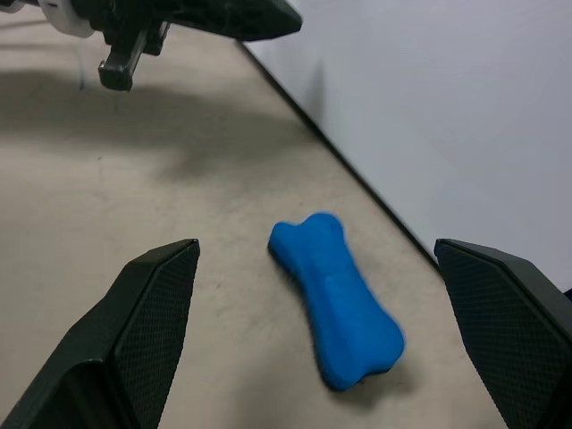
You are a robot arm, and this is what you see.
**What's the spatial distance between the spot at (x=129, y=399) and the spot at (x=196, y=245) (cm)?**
I get 4.5 centimeters.

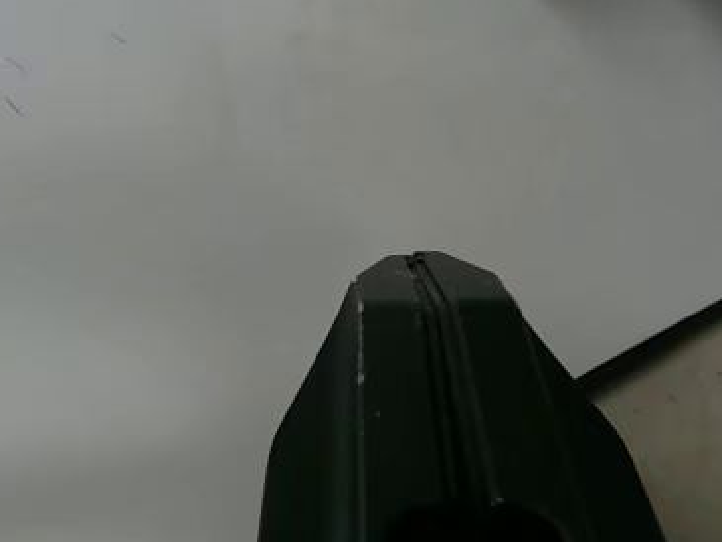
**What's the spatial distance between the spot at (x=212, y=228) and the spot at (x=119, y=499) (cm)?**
I get 3.7 centimeters.

